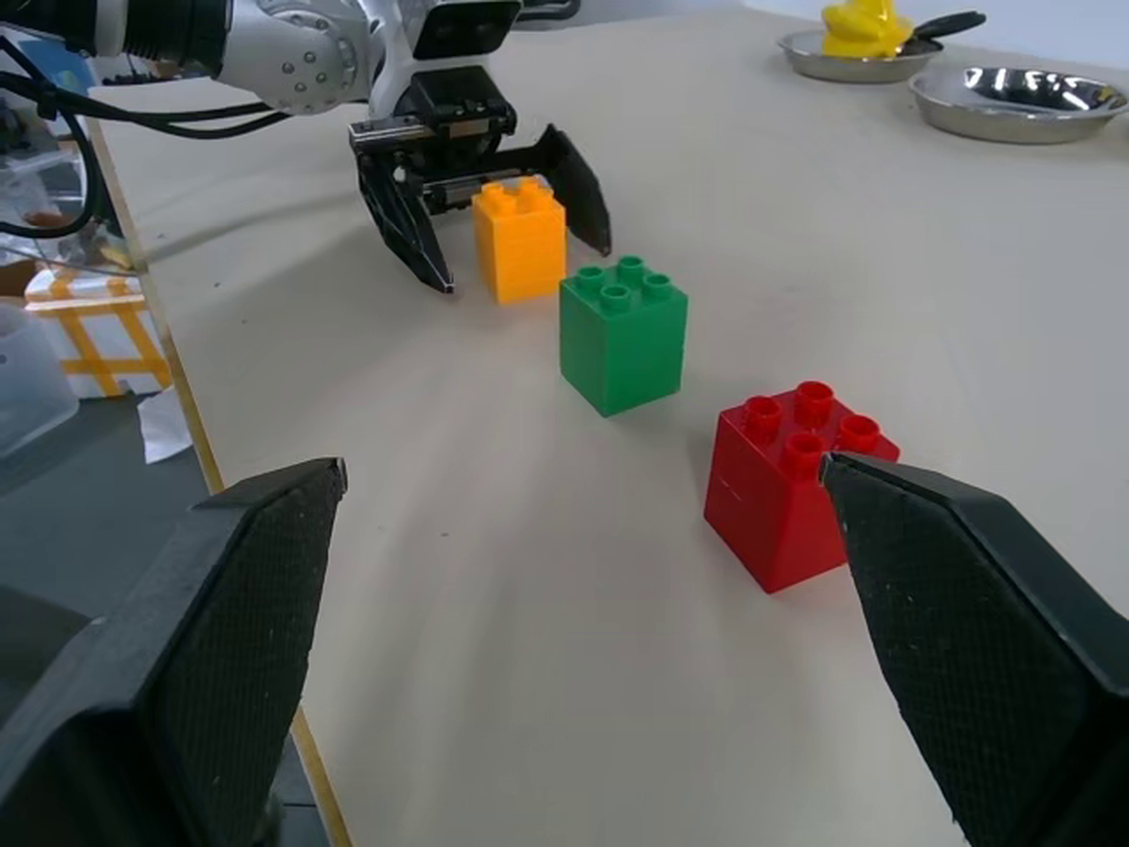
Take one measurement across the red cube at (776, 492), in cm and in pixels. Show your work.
True span ≈ 4.9 cm
Opposite edges: (723, 537), (865, 419)
Span in the image = √((865 − 723)² + (537 − 419)²) = 185 px
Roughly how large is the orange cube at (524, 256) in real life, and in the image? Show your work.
True span ≈ 4.6 cm
Opposite edges: (515, 189), (530, 297)
Span in the image = √((530 − 515)² + (297 − 189)²) = 109 px
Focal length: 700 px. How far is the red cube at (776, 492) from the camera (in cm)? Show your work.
Depth = focal length × true span / span in the image = 700 × 4.9 / 185 = 18.5 cm
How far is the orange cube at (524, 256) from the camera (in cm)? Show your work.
Depth = focal length × true span / span in the image = 700 × 4.6 / 109 = 29.5 cm
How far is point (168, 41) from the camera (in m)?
0.318
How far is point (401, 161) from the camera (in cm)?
31.2
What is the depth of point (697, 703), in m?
0.158
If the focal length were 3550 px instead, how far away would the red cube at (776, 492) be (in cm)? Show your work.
Depth = focal length × true span / span in the image = 3550 × 4.9 / 185 = 94.0 cm
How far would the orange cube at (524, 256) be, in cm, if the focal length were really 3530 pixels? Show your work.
Depth = focal length × true span / span in the image = 3530 × 4.6 / 109 = 149.0 cm
